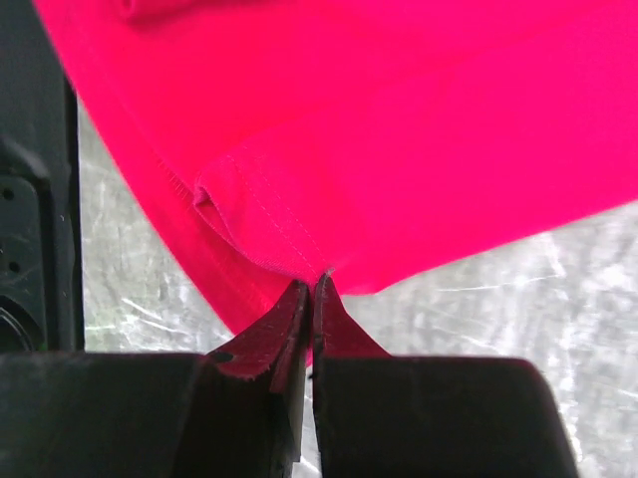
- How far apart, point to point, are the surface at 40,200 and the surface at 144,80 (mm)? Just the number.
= 88
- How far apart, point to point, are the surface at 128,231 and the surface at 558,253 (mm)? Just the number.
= 234
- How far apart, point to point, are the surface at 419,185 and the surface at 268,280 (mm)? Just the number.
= 85
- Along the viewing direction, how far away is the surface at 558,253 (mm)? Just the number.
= 210
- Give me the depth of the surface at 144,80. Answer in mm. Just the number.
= 180
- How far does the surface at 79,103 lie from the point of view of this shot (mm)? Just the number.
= 192
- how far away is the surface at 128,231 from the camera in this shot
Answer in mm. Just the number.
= 212
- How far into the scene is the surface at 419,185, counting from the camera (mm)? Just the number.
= 187
